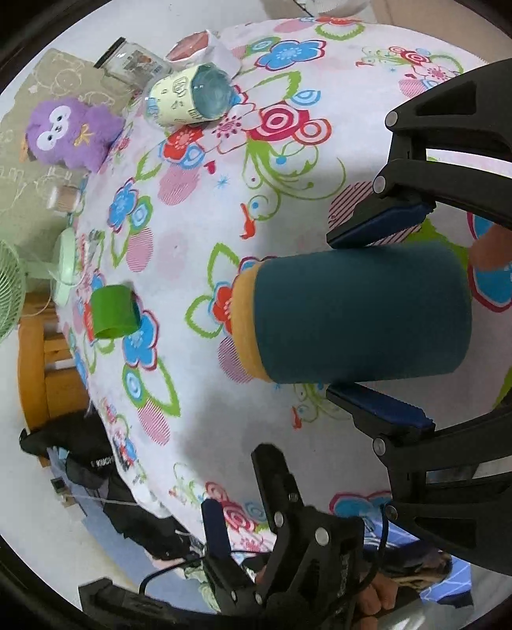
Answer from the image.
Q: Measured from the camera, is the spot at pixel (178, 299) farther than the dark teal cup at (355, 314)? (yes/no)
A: yes
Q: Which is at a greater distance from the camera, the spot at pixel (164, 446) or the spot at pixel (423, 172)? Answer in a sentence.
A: The spot at pixel (164, 446) is further away.
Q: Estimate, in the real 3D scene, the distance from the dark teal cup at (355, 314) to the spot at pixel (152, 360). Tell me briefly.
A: Around 21.7cm.
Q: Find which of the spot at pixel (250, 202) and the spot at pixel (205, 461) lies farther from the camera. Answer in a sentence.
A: That's the spot at pixel (205, 461).
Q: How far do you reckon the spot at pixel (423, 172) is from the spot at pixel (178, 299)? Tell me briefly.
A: About 20.4cm.
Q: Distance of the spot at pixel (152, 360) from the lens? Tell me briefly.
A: 23.2cm or so.
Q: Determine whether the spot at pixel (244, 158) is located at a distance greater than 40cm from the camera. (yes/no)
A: no
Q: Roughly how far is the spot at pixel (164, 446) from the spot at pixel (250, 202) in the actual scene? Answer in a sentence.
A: It comes to 27.1cm.
